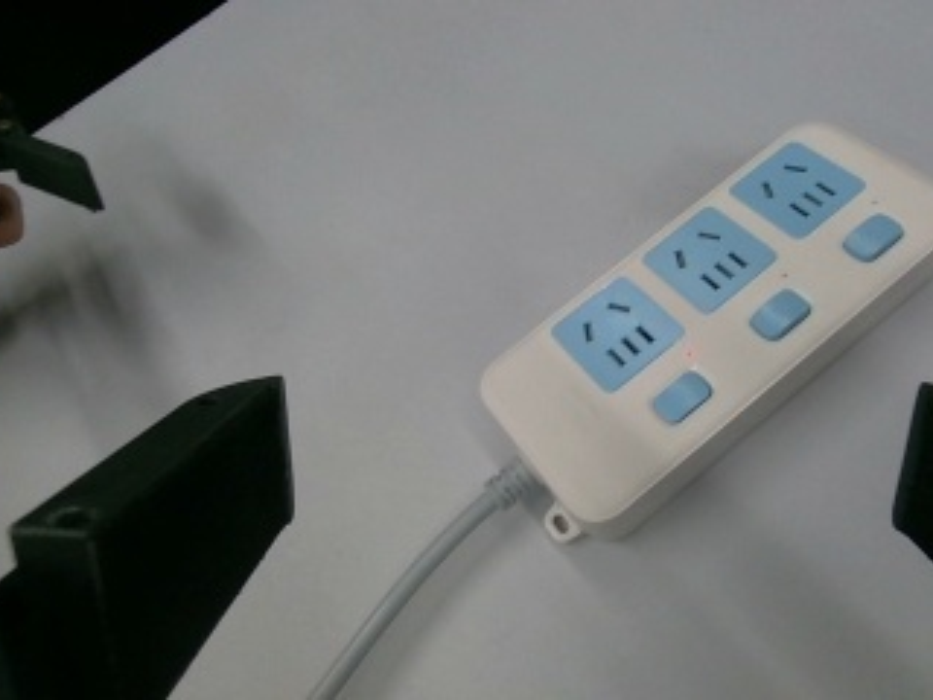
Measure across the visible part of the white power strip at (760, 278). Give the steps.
Real size ≈ 16.6 cm
Opposite edges: (533, 472), (897, 162)
Apparent size = √((897 − 533)² + (472 − 162)²) = 478 px
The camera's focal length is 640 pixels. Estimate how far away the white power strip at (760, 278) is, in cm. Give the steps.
Depth = focal length × real size ÷ apparent size = 640 × 16.6 ÷ 478 = 22.2 cm
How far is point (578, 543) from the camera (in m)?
0.21
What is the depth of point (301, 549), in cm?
24.1
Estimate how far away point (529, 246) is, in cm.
28.2
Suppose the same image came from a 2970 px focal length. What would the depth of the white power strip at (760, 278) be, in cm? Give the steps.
Depth = focal length × real size ÷ apparent size = 2970 × 16.6 ÷ 478 = 103.1 cm
